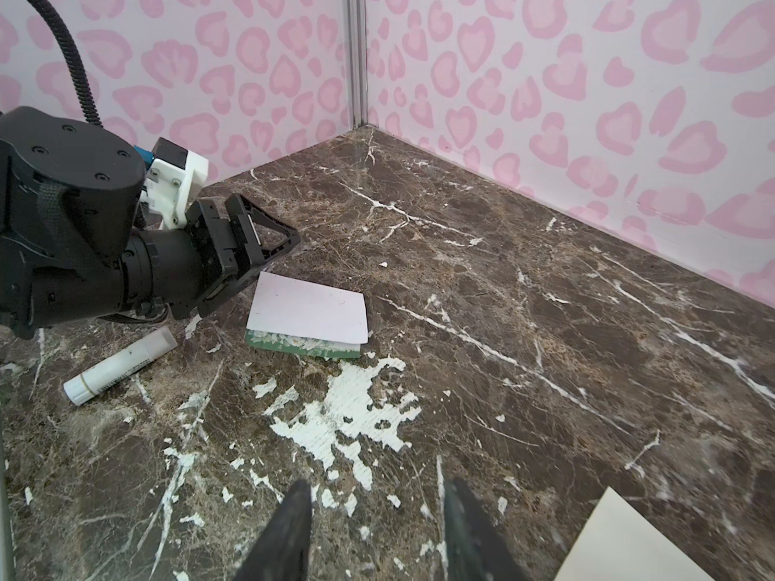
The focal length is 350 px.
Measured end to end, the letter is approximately thirteen centimetres.
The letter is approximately eight centimetres in width.
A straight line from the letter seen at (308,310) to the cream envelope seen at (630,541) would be thirty-three centimetres long.
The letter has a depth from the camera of thirty-nine centimetres.
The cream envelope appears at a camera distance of twenty-six centimetres.
